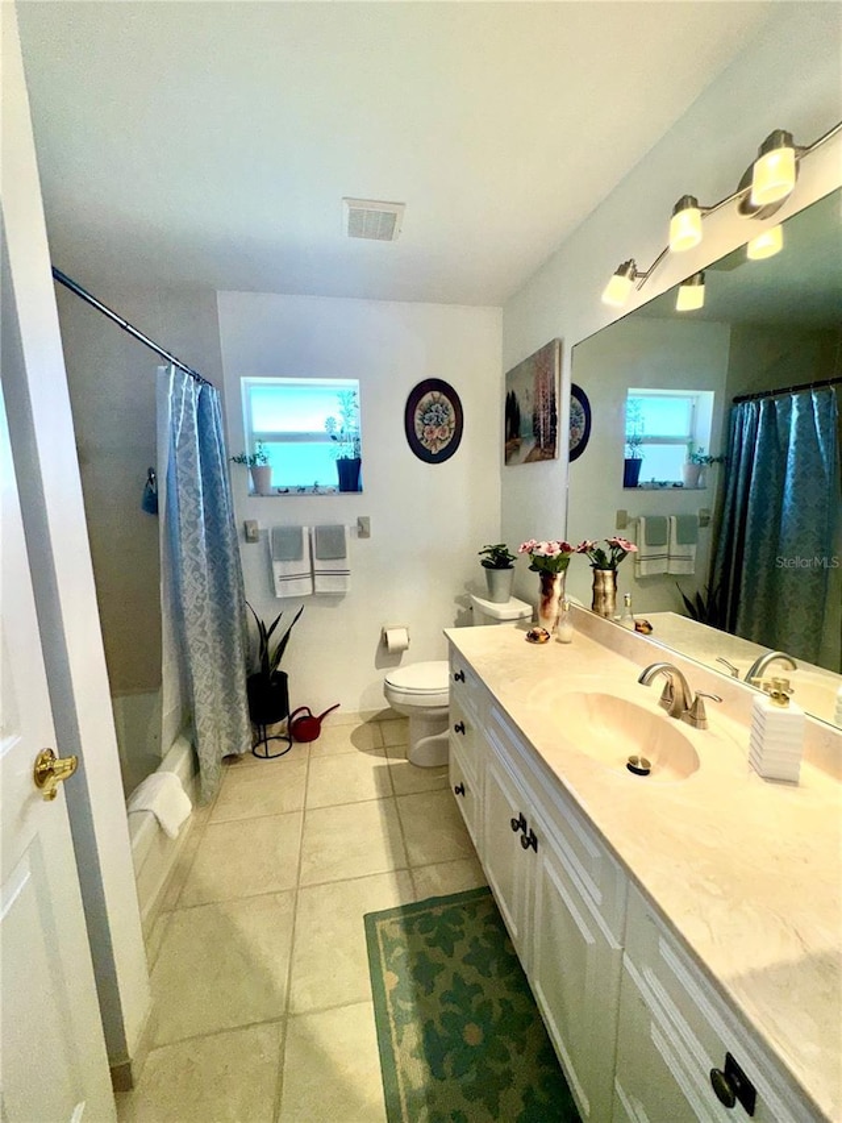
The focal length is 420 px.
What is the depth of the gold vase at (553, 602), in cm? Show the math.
Edge pixels: (554, 572), (550, 634)
Real span ≈ 25.6 cm
Span in the image = √((554 - 550)² + (634 - 572)²) = 62 px
Depth = focal length · real span / span in the image = 420 · 25.6 / 62 = 173.4 cm
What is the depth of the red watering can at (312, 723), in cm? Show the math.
Edge pixels: (290, 738), (339, 704)
Real span ≈ 34.7 cm
Span in the image = √((339 - 290)² + (738 - 704)²) = 60 px
Depth = focal length · real span / span in the image = 420 · 34.7 / 60 = 242.9 cm
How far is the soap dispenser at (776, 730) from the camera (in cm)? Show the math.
Edge pixels: (781, 677), (773, 783)
Real span ≈ 21.0 cm
Span in the image = √((781 - 773)² + (783 - 677)²) = 106 px
Depth = focal length · real span / span in the image = 420 · 21.0 / 106 = 83.2 cm
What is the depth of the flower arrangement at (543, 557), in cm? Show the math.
Edge pixels: (518, 549), (575, 551)
Real span ≈ 23.0 cm
Span in the image = √((575 - 518)² + (551 - 549)²) = 57 px
Depth = focal length · real span / span in the image = 420 · 23.0 / 57 = 169.5 cm
